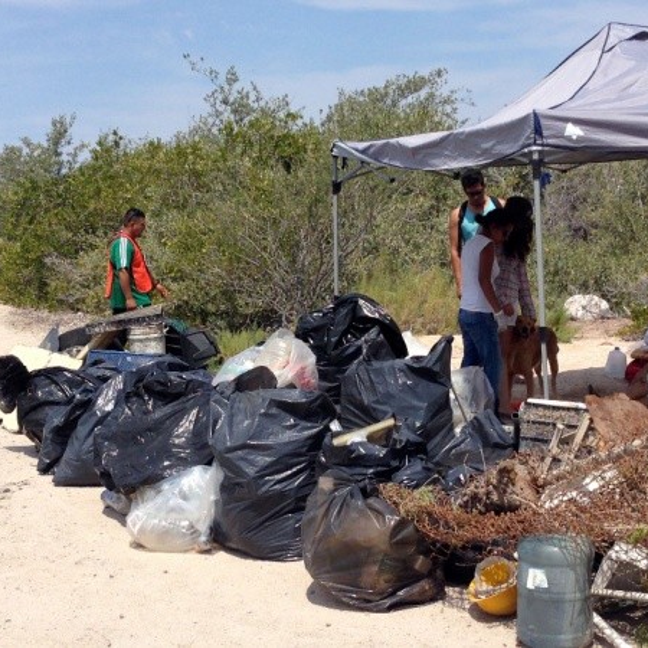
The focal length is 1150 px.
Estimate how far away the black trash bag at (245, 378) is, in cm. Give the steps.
Edge pixels: (220, 384), (276, 377)
Real size ≈ 32.6 cm
Apparent size = √((276 - 220)² + (384 - 377)²) = 56 px
Depth = focal length · real size / apparent size = 1150 · 32.6 / 56 = 669.5 cm
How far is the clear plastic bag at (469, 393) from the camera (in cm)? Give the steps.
Edge pixels: (460, 368), (460, 426)
Real size ≈ 34.3 cm
Apparent size = 426 - 368 = 58 px
Depth = focal length · real size / apparent size = 1150 · 34.3 / 58 = 680.1 cm
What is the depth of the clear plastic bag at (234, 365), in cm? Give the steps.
Edge pixels: (212, 380), (260, 351)
Real size ≈ 36.3 cm
Apparent size = √((260 - 212)² + (380 - 351)²) = 56 px
Depth = focal length · real size / apparent size = 1150 · 36.3 / 56 = 745.4 cm
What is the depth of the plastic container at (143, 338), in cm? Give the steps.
Edge pixels: (127, 338), (164, 338)
Real size ≈ 29.0 cm
Apparent size = 164 - 127 = 37 px
Depth = focal length · real size / apparent size = 1150 · 29.0 / 37 = 901.4 cm
